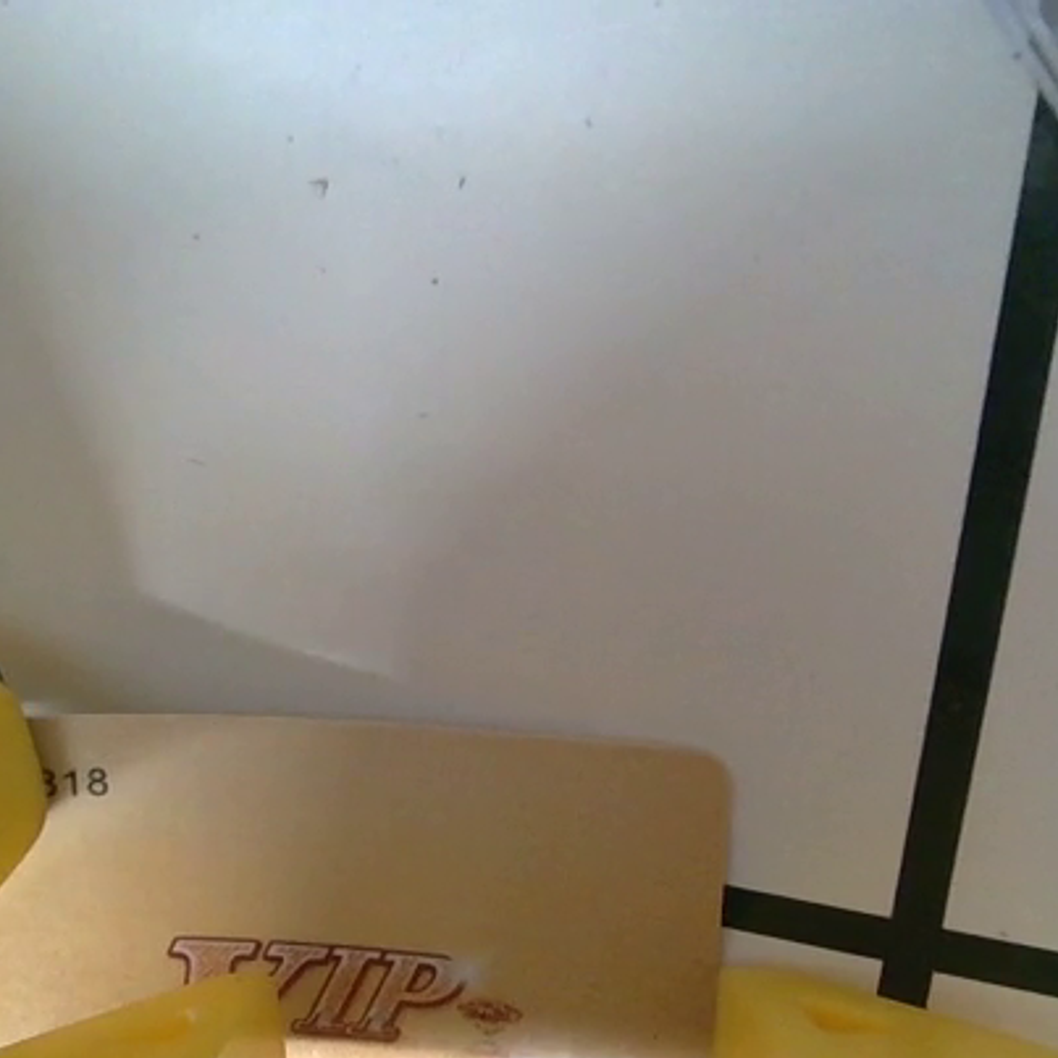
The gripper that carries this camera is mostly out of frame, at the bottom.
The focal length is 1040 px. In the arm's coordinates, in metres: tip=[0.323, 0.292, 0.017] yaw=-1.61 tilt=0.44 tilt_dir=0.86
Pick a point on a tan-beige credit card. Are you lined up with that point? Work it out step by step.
Tan-beige credit card: pixel (423, 896)
Where the gripper would land: (511, 1001)
Offset right in the picture ≈ -0.008 m
Offset up in the picture ≈ 0.010 m
Picture right, in the arm's axes = (cos(yaw), sin(yaw)) = (cos(-1.61), sin(-1.61)) = (-0.039, -0.999)
Picture up, in the arm's axes = (-sin(yaw), cos(yaw)) = (0.999, -0.039)
Move = offset right · picture right + offset up · picture up = -0.008 · (-0.039, -0.999) + 0.010 · (0.999, -0.039) = (0.010, 0.008) m
Target = tip + move = (0.323, 0.292) + (0.010, 0.008) = (0.333, 0.300) m
Distance to move = √(0.010² + 0.008²) = 0.013 m
Lined up (within 0.02 m)? 0.013 < 0.02, so yes
